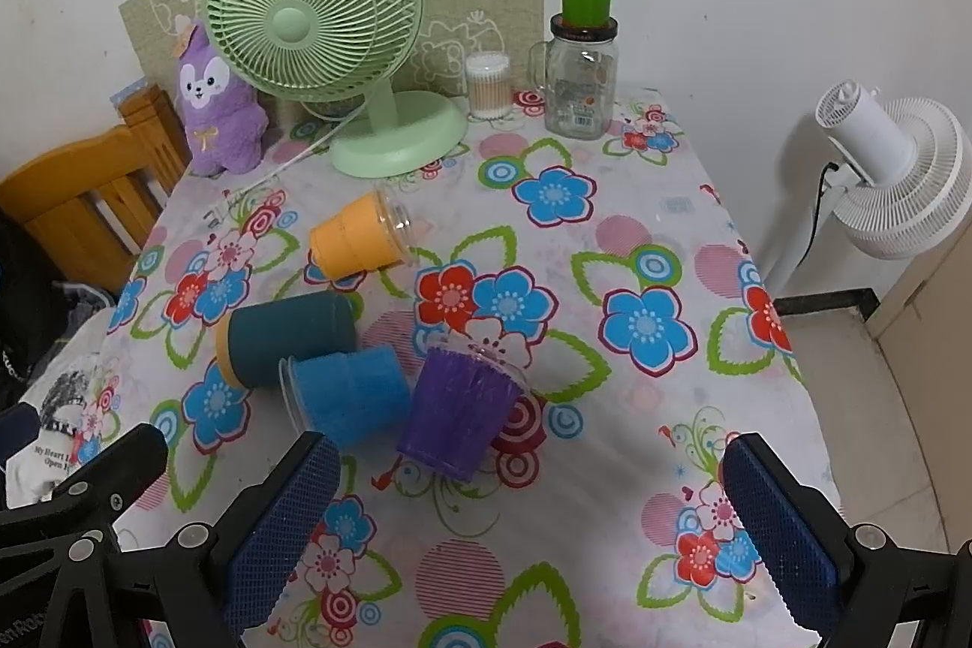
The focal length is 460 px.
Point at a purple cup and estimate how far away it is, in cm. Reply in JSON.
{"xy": [464, 410], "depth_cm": 27.2}
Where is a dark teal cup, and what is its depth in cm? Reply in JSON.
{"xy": [287, 337], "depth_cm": 31.1}
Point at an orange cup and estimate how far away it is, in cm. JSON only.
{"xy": [362, 239], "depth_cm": 36.6}
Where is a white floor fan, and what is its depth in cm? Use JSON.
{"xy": [897, 166], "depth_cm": 49.6}
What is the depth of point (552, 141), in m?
0.52
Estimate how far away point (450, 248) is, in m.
0.42
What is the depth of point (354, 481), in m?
0.30
